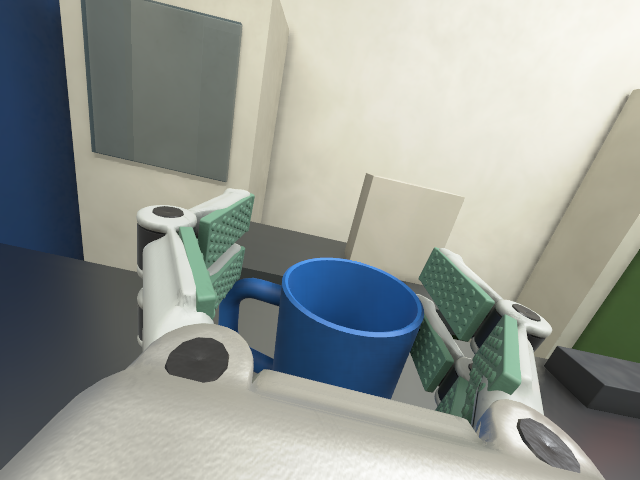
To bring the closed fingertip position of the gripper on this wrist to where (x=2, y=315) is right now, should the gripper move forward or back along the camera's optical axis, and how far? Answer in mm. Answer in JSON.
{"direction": "forward", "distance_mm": 248}

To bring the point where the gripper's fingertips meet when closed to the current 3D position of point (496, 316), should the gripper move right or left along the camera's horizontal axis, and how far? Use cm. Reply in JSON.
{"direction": "right", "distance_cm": 5.5}

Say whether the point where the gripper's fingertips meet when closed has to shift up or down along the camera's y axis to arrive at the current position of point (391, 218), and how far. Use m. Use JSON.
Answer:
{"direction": "up", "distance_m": 0.090}

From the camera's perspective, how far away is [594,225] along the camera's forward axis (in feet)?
4.17

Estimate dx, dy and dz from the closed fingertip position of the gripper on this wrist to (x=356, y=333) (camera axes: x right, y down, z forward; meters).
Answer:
(0.007, 0.019, -0.037)

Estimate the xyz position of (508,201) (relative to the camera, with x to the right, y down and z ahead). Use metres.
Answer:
(1.113, -0.227, 1.450)

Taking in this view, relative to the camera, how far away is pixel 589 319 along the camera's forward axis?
1282 mm

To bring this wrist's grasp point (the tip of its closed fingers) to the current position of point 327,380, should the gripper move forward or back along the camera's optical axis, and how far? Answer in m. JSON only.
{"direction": "back", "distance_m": 0.028}

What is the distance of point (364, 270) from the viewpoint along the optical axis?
153 millimetres

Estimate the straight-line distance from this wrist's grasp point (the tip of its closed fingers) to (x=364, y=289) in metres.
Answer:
0.04

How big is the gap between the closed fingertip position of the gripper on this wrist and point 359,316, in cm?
5.2

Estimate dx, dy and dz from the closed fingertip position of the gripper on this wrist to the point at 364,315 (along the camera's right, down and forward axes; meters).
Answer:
(0.022, 0.034, 0.031)

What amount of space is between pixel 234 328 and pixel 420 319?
0.333 ft

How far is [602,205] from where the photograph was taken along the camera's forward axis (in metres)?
1.26

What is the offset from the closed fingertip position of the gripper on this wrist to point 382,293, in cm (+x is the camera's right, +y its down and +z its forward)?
(3.1, 1.7, 2.0)

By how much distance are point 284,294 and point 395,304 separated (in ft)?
0.22

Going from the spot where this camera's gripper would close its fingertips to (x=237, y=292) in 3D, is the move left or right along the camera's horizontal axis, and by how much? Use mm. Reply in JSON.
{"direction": "left", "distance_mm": 50}

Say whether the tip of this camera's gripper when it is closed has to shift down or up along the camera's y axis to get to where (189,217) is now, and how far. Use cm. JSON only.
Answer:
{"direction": "up", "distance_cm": 2.2}

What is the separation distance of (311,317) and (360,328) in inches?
3.09

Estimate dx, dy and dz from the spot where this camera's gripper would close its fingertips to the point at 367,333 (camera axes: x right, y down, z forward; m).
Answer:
(0.011, 0.020, -0.037)
